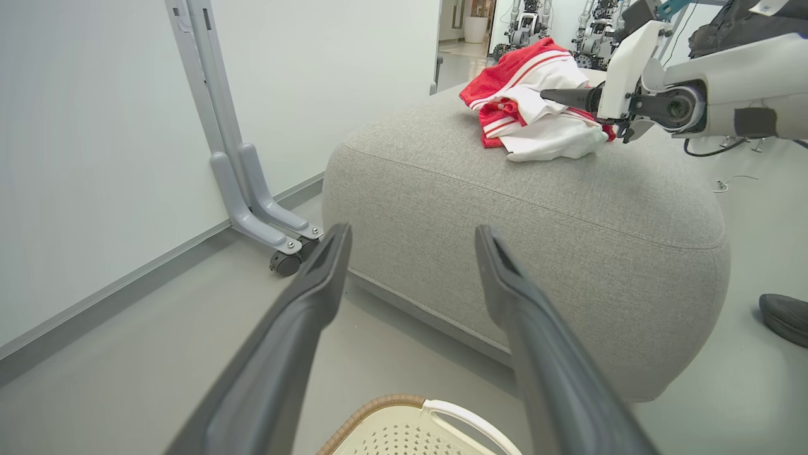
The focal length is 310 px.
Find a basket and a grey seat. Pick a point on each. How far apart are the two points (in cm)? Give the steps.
Basket: pixel (435, 411), depth ≈ 32.9 cm
Grey seat: pixel (537, 209), depth ≈ 34.7 cm
Gap across the image ≈ 24.6 cm
Depth gap = 34.7 - 32.9 = 1.8 cm
Distance = sqrt(gap across the image^2 + depth gap^2) = sqrt(24.6^2 + 1.8^2) = 24.7 cm
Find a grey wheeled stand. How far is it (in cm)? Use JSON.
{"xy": [252, 201], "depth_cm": 74.5}
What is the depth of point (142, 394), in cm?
45.8
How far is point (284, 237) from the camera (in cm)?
68.7
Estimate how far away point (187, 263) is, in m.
0.691
